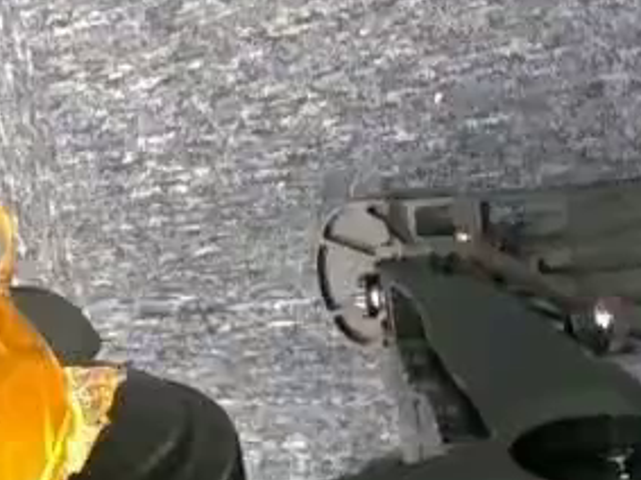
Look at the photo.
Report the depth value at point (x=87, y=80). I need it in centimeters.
about 61.1 cm

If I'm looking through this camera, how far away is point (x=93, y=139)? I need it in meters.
about 0.616 m

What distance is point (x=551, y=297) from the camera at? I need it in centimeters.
about 51.4 cm

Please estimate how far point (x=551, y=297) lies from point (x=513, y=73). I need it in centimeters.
about 11.4 cm

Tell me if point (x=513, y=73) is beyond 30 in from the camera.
no

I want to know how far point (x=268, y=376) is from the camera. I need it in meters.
about 0.597 m

